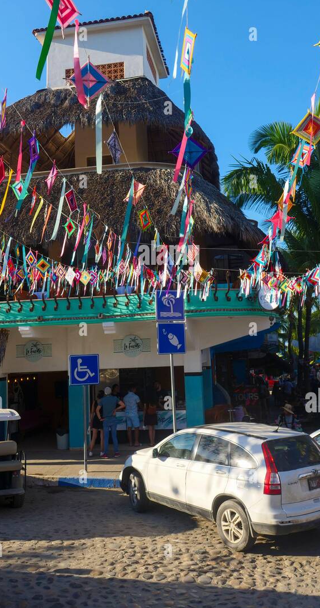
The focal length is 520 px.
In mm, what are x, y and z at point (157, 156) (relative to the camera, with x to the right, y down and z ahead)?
(-91, -5978, 20694)

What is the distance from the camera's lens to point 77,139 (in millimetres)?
19328

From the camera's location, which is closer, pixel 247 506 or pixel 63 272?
pixel 247 506

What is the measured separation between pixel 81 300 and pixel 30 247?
4137 millimetres

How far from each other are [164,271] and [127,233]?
3.54 metres

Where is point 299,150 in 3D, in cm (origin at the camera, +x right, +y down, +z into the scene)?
(260, -285, 945)

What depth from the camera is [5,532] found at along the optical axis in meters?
7.95

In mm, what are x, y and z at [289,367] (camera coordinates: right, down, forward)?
(7244, 3561, 29024)

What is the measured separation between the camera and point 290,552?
6.84 meters

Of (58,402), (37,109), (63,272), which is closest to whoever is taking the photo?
(63,272)

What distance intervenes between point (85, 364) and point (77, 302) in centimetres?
383

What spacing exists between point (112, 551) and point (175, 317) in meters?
4.60

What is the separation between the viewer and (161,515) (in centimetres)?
883

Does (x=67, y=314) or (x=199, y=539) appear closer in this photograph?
(x=199, y=539)

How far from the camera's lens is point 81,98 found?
23.4ft

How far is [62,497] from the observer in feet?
34.4

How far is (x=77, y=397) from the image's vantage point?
1559 cm

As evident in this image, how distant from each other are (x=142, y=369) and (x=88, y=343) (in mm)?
2763

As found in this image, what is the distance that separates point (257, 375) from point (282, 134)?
15.7m

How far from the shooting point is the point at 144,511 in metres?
8.93

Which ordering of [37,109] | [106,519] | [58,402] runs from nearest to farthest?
[106,519] → [37,109] → [58,402]

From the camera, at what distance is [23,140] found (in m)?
19.2

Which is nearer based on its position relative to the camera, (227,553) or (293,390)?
(227,553)
